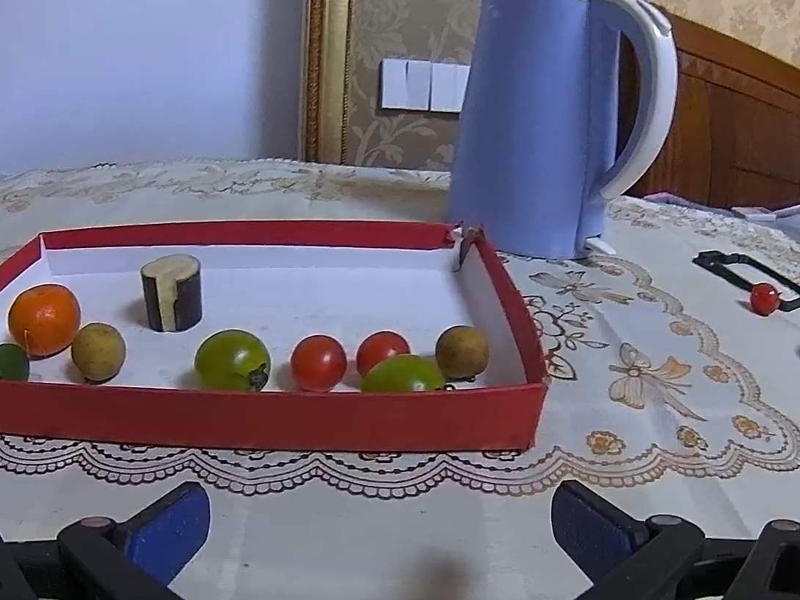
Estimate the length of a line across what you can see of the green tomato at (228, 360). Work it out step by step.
Actual size ≈ 3.4 cm
Opposite edges: (194, 360), (270, 360)
Size in the image = 270 − 194 = 76 px
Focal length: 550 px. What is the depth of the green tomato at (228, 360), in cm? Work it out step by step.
Depth = focal length × actual size ÷ size in the image = 550 × 3.4 ÷ 76 = 24.6 cm
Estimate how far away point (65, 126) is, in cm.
84.0
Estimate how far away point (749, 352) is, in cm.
32.4
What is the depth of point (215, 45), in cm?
84.0
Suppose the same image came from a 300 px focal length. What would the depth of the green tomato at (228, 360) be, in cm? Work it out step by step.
Depth = focal length × actual size ÷ size in the image = 300 × 3.4 ÷ 76 = 13.4 cm
